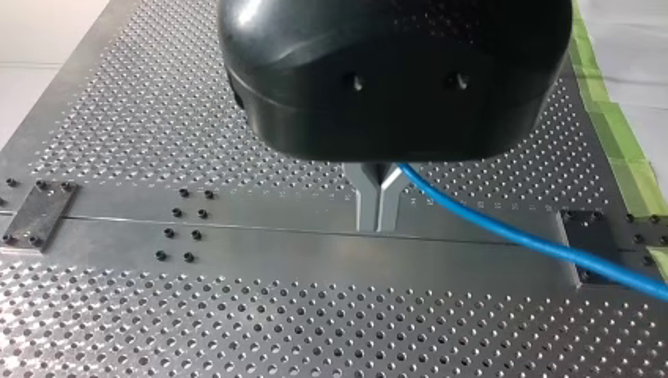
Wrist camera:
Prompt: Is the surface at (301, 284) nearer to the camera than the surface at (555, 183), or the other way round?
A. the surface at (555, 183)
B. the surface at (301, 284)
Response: B

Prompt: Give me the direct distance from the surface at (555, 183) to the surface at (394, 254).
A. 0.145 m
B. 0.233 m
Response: B

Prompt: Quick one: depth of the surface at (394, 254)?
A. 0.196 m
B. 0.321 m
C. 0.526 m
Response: C

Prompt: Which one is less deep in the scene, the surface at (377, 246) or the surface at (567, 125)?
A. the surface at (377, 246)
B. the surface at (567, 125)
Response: A

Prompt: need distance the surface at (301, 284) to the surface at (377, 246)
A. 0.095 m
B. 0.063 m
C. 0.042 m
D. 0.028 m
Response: A

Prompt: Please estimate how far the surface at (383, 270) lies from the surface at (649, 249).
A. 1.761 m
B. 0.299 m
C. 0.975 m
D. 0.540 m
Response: B

